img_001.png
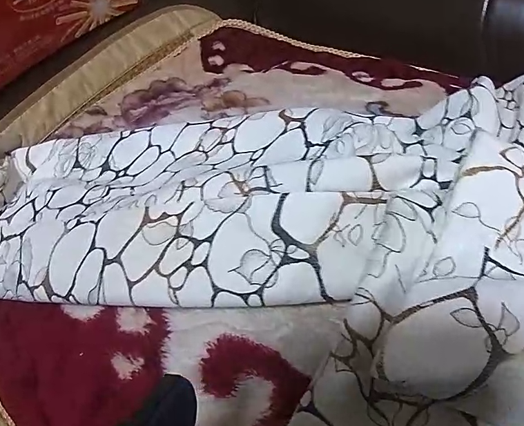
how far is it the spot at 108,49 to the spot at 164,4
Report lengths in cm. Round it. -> 12 cm.
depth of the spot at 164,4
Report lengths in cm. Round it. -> 56 cm.
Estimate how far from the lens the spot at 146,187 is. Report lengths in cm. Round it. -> 26 cm.
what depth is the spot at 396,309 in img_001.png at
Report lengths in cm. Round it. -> 14 cm.
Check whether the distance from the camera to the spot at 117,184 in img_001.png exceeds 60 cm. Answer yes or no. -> No.
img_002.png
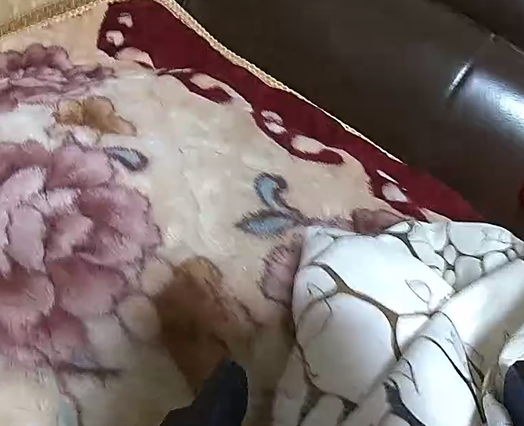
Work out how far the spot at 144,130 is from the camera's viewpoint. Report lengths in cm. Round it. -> 26 cm.
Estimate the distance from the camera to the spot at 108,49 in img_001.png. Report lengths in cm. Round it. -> 49 cm.
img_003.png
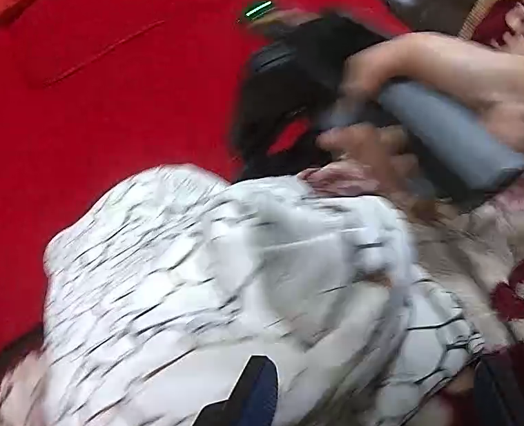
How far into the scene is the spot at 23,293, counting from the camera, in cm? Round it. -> 49 cm.
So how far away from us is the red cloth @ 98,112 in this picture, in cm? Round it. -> 58 cm.
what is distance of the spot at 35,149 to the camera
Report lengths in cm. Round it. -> 55 cm.
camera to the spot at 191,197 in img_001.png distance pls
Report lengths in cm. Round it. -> 22 cm.
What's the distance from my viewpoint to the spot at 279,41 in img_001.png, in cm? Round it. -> 51 cm.
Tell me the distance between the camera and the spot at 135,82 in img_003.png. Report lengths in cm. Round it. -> 60 cm.
